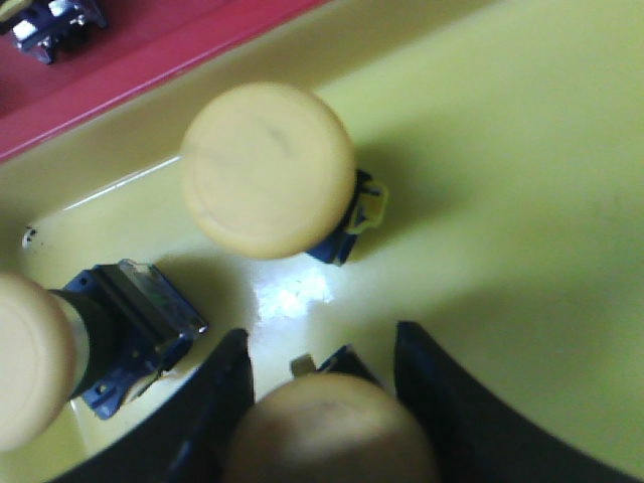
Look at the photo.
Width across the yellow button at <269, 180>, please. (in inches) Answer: Somewhere near 1.4 in.
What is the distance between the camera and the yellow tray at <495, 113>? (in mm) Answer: Depth: 173 mm.
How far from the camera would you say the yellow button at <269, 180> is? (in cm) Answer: Roughly 10.3 cm from the viewpoint.
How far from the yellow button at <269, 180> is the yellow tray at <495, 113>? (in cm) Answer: roughly 10.5 cm
